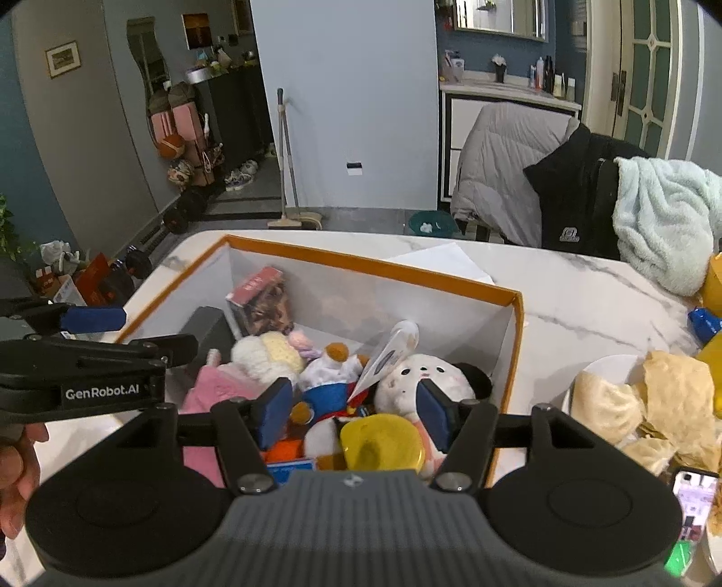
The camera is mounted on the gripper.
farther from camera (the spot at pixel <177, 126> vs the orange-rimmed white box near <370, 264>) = spot at pixel <177, 126>
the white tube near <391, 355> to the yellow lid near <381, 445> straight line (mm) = 80
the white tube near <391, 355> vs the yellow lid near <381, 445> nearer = yellow lid
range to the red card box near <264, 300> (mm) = 319
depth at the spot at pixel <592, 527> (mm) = 37
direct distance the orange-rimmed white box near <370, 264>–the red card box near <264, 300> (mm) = 111
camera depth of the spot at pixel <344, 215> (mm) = 1975
